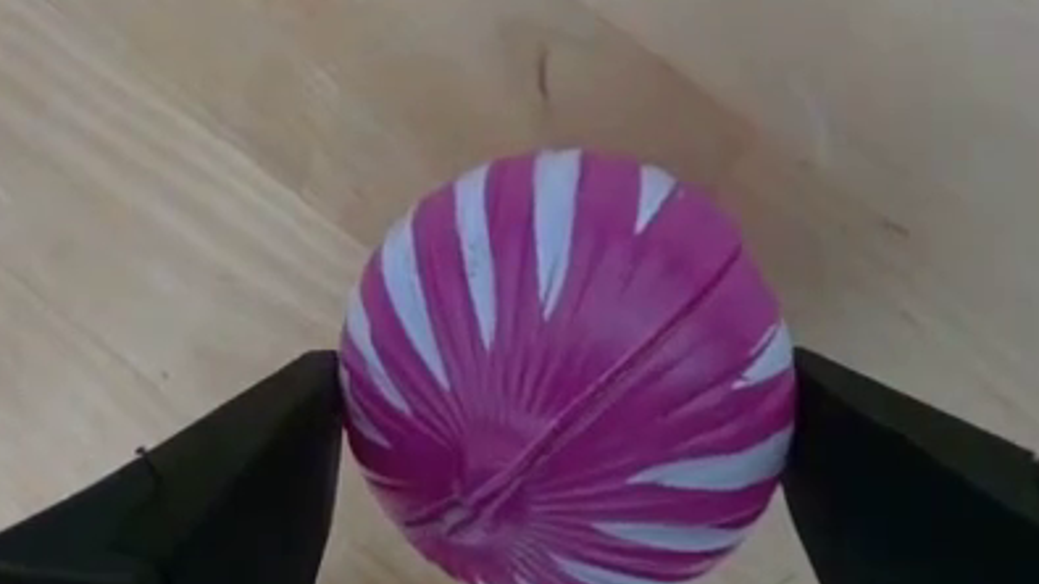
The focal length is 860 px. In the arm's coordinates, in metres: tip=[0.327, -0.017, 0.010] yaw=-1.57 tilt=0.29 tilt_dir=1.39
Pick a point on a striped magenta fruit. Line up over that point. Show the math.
Striped magenta fruit: at (566, 380)
Going straight down, the gripper lands at: (553, 384)
Error right in the picture ≈ 0.005 m
Error up in the picture ≈ 0.011 m
Picture right, in the arm's axes = (cos(yaw), sin(yaw)) = (cos(-1.57), sin(-1.57)) = (0.001, -1.000)
Picture up, in the arm's axes = (-sin(yaw), cos(yaw)) = (1.000, 0.001)
Move = error right · picture right + error up · picture up = 0.005 · (0.001, -1.000) + 0.011 · (1.000, 0.001) = (0.011, -0.005) m
Target = tip + move = (0.327, -0.017) + (0.011, -0.005) = (0.338, -0.022) m
Distance to move = √(0.011² + (-0.005)²) = 0.012 m
Lined up to begin with (within 0.02 m)? 0.012 < 0.02, so yes
